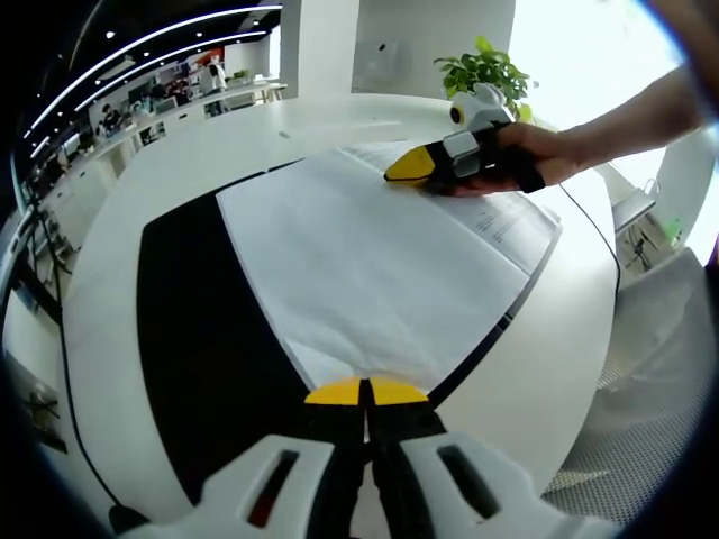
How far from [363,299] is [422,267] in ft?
0.177

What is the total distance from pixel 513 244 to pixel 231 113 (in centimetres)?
92.8

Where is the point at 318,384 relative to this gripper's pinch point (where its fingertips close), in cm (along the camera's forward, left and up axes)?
(0.2, 2.8, -0.5)

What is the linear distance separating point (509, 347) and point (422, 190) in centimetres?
18.1

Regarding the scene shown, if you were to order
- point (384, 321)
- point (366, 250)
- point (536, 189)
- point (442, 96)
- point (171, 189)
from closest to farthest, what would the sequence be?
point (384, 321), point (366, 250), point (536, 189), point (171, 189), point (442, 96)

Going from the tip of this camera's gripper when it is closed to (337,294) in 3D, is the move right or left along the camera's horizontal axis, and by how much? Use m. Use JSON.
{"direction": "left", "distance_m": 0.021}

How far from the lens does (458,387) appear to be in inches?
4.77

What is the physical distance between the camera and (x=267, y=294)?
15.4 cm

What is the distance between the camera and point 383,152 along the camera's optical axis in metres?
0.310

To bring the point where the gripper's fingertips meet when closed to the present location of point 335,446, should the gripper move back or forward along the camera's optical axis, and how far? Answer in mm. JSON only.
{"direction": "back", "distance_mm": 58}

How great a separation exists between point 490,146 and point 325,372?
0.258 meters

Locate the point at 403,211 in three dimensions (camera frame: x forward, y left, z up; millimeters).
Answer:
(219, -39, 55)

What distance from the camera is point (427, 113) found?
2.166ft

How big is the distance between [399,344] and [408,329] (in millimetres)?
12

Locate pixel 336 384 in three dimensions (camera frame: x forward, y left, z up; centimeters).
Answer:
(9.5, 1.2, -5.1)

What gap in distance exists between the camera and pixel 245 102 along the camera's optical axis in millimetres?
2894

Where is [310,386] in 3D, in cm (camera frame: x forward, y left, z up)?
(11.6, 2.9, -6.5)

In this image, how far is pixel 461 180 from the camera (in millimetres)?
232

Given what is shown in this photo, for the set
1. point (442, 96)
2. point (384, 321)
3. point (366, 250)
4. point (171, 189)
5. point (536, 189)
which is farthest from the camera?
point (442, 96)

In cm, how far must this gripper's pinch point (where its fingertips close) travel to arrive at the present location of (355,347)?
2.4

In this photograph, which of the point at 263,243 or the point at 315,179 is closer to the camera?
the point at 263,243

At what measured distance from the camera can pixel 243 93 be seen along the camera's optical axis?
5.136 ft

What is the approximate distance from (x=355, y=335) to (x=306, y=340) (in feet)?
0.098

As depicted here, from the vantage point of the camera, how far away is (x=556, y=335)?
0.144 metres

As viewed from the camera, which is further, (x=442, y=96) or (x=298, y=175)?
(x=442, y=96)

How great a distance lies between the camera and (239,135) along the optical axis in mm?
413
